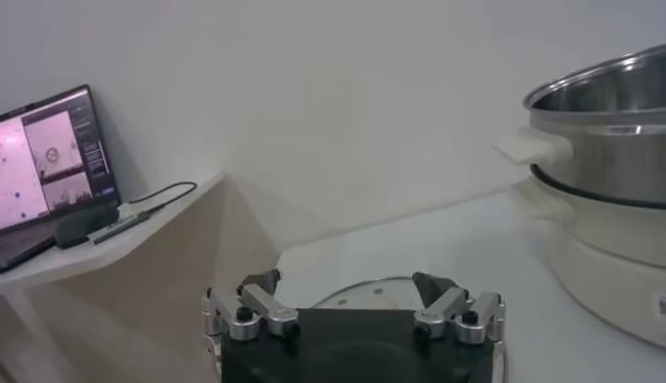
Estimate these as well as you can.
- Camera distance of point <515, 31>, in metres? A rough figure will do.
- 0.59 metres.
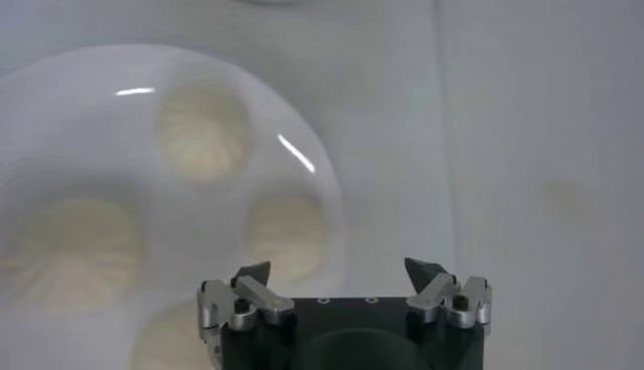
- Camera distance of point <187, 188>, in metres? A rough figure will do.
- 0.29 metres.
